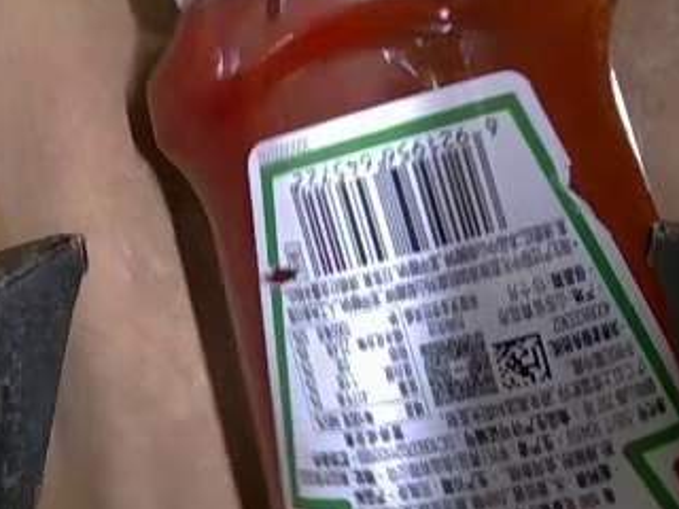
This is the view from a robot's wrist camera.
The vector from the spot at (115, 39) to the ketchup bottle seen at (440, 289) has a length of 7.3 cm.
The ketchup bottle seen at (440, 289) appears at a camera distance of 9.8 cm.
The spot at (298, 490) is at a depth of 10.8 cm.
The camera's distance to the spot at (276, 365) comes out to 10.7 cm.
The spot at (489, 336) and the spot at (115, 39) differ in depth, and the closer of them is the spot at (489, 336).
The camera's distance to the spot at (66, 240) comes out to 9.2 cm.
